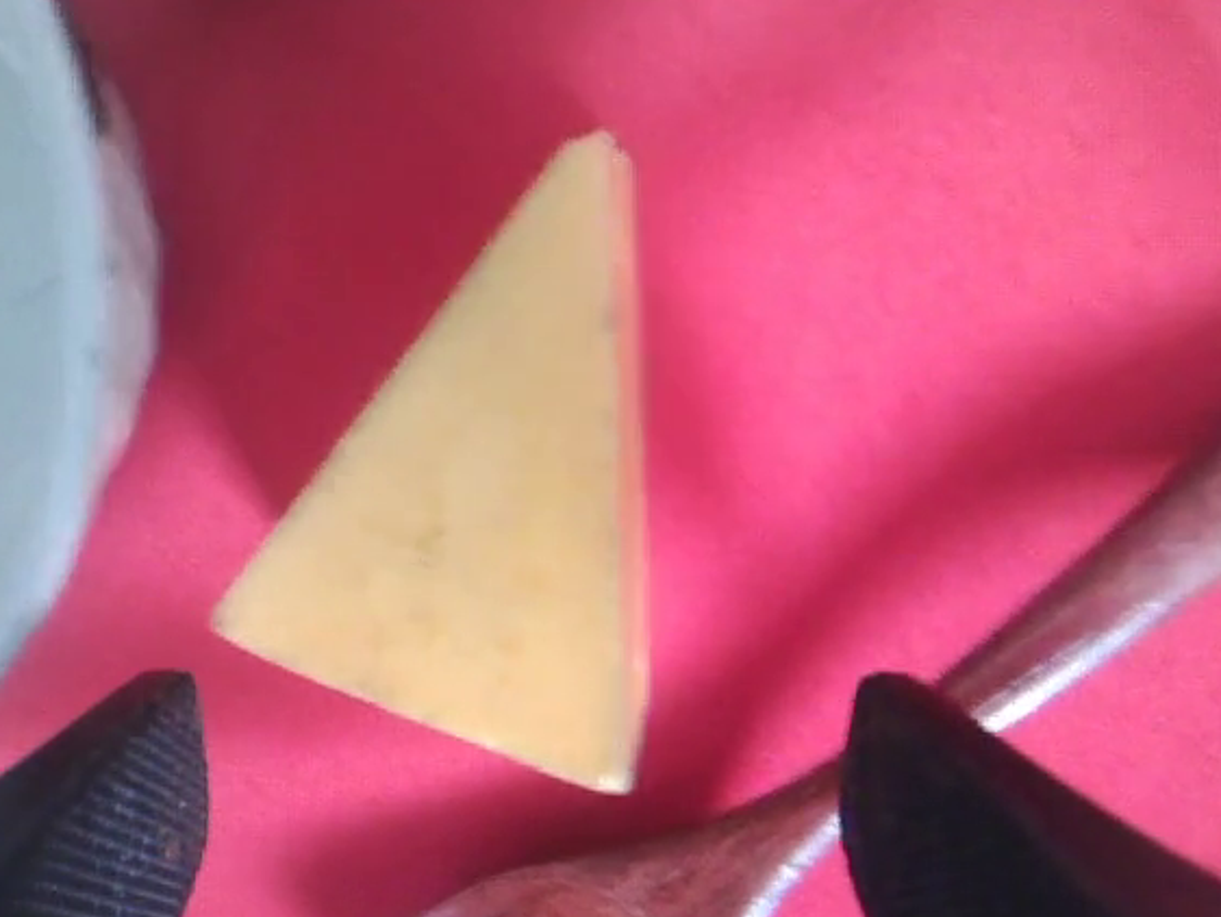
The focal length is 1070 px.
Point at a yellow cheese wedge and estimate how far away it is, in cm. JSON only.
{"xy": [450, 574], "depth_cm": 11.4}
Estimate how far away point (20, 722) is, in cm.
16.3
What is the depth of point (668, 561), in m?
0.144
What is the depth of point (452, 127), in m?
0.138
